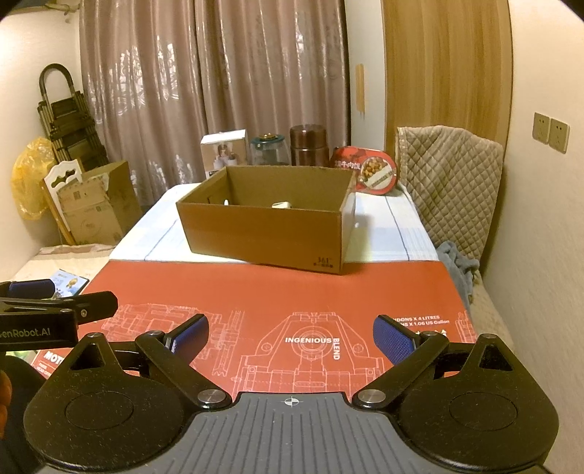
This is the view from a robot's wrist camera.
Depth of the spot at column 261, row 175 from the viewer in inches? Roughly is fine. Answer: 26 inches.
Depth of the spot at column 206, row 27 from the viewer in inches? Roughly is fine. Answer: 45 inches.
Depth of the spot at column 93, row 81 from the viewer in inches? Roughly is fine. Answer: 54 inches.
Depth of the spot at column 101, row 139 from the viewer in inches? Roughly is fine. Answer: 64 inches.
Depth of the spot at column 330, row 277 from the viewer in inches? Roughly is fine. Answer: 20 inches.
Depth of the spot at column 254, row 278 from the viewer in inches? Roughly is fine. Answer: 20 inches.
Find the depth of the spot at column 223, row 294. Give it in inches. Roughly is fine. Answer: 19 inches.
